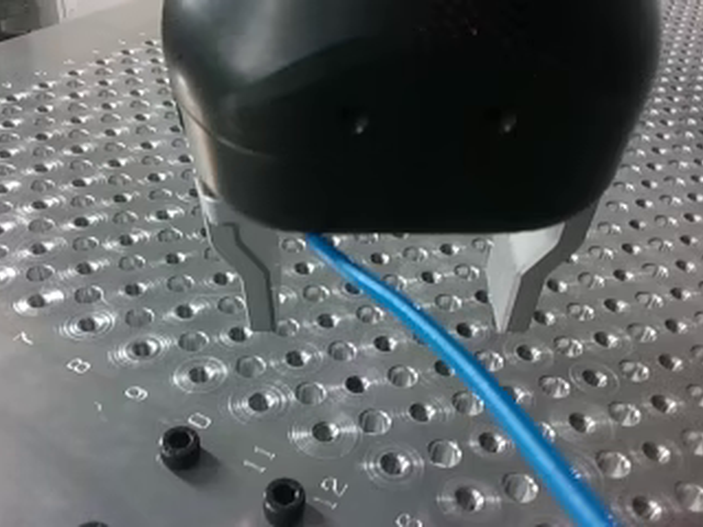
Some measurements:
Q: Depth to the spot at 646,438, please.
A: I'd say 18.5 cm.
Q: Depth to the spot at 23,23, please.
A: I'd say 194.9 cm.
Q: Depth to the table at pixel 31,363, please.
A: I'd say 18.5 cm.
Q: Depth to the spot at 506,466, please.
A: I'd say 17.2 cm.
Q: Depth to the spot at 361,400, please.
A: I'd say 18.5 cm.
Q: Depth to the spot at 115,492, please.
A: I'd say 15.5 cm.
